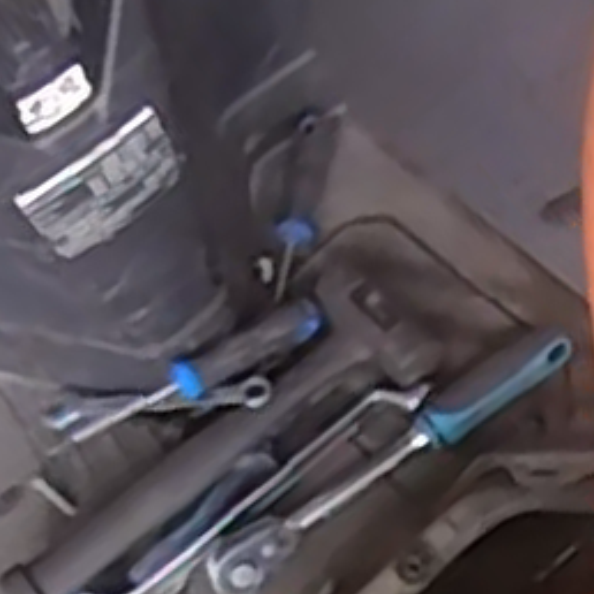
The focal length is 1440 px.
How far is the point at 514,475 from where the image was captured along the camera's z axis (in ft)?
2.33

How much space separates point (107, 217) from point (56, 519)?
0.22 m

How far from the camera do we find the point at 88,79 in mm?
697

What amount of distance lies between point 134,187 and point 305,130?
0.765 ft

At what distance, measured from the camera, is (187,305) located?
848 millimetres

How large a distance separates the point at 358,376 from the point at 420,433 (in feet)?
0.18

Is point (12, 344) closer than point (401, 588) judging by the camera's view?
No

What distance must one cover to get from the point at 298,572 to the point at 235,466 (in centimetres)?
7.1

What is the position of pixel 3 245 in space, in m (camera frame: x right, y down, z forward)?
(-0.146, -0.027, 0.740)

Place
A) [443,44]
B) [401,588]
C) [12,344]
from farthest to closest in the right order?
[443,44] → [12,344] → [401,588]

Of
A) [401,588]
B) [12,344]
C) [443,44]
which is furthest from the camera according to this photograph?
[443,44]

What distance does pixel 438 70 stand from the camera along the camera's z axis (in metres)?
1.38

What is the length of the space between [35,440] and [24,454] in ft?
0.04

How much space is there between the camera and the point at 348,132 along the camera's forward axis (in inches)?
38.60

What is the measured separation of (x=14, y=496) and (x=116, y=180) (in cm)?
24.5

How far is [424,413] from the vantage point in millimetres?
834

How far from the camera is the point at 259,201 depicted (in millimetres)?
960

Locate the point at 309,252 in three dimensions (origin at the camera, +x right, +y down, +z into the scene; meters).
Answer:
(0.009, -0.029, 0.933)

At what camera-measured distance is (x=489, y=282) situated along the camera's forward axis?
90.3 cm

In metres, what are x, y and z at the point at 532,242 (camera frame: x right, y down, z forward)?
(0.203, -0.046, 1.226)

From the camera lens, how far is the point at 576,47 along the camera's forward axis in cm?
139.7

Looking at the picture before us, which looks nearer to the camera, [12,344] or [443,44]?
[12,344]
